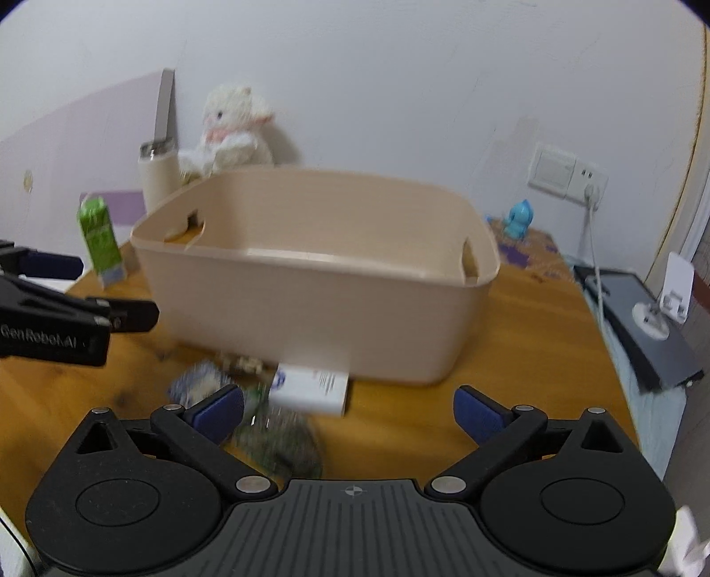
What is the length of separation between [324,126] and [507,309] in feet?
1.57

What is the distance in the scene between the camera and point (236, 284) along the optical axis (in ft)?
0.70

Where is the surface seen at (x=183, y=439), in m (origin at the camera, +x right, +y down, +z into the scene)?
(-0.043, 0.032, 0.069)

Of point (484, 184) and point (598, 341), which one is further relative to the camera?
point (484, 184)

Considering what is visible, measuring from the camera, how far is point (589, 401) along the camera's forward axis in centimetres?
27.0

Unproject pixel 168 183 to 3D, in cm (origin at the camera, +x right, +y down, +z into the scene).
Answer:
(-27.7, -18.8, 40.5)

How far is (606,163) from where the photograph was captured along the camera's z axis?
470 mm

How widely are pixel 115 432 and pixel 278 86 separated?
67.4 cm

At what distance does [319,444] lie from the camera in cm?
23.1

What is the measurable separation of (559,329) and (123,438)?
426 mm

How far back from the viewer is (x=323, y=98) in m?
0.54

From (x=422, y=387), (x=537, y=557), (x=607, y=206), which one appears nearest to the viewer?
(x=537, y=557)

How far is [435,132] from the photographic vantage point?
54.0cm

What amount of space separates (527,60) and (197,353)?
67.7 centimetres

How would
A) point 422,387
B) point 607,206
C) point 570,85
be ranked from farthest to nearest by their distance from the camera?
point 607,206, point 570,85, point 422,387

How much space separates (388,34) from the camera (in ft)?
1.43

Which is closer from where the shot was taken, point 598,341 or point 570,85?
point 598,341

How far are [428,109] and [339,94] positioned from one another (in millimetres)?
171

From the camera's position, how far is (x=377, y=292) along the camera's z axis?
201 mm

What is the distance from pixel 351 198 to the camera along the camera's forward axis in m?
0.37

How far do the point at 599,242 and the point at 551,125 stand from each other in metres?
0.28

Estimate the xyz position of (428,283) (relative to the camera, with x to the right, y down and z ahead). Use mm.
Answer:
(43, -16, 193)
